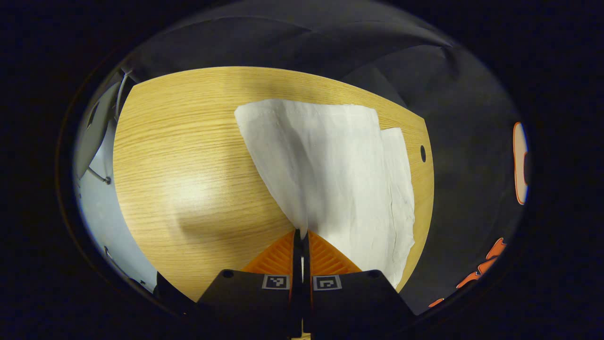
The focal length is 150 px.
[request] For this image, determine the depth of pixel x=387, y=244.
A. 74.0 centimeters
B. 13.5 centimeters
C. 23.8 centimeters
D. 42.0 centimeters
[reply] C. 23.8 centimeters
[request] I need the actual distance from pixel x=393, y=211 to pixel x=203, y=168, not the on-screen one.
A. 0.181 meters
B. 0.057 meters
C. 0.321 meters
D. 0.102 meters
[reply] C. 0.321 meters
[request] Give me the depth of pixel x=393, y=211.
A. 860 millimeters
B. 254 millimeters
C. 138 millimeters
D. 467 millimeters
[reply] B. 254 millimeters
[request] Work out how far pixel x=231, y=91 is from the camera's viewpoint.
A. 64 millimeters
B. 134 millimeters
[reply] B. 134 millimeters
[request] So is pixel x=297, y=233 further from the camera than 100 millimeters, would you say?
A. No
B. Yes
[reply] B. Yes
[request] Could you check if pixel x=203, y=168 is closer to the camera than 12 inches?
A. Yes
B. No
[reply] A. Yes
